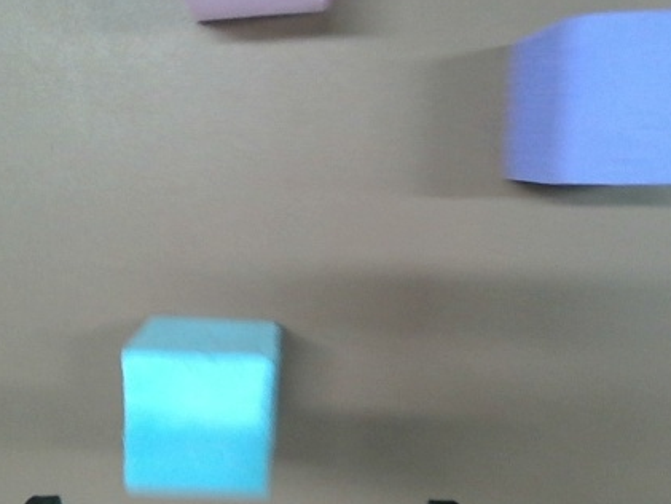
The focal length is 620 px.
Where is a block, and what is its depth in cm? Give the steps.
Pixel: (628, 96)
Edges: (632, 11), (632, 184)
Size in pixels = 184 - 11 = 173 px
True size ≈ 6.0 cm
Distance = focal length · true size / size in pixels = 620 · 6.0 / 173 = 21.5 cm
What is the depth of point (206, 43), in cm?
28.2
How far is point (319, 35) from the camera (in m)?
0.279
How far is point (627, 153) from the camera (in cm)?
22.4
